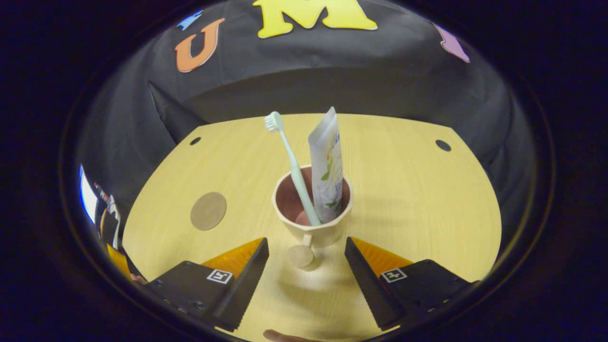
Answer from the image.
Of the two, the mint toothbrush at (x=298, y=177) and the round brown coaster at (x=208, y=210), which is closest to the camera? The mint toothbrush.
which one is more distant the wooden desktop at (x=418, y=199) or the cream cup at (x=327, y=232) The wooden desktop.
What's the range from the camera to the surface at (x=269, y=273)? 6.6 inches.
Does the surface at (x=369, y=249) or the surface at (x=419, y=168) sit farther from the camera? The surface at (x=419, y=168).
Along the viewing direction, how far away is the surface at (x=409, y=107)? 14.4 inches.
